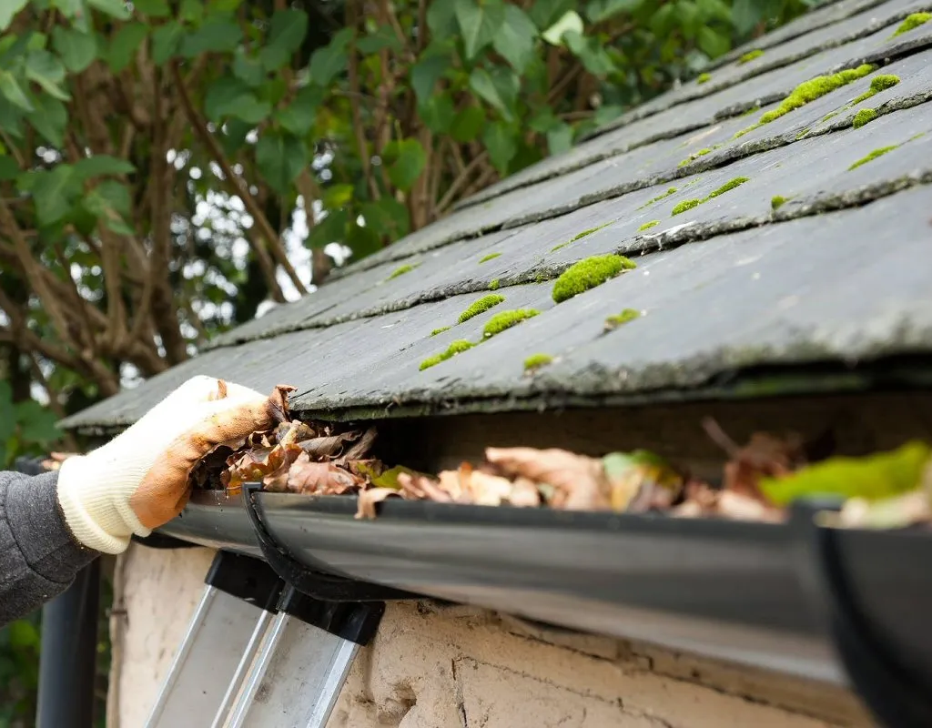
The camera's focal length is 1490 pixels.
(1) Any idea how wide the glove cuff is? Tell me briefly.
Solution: About 3.2 inches.
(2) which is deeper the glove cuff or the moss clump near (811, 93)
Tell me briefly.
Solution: It would be the moss clump.
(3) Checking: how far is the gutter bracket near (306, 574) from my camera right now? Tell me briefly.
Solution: Looks like 39.5 inches.
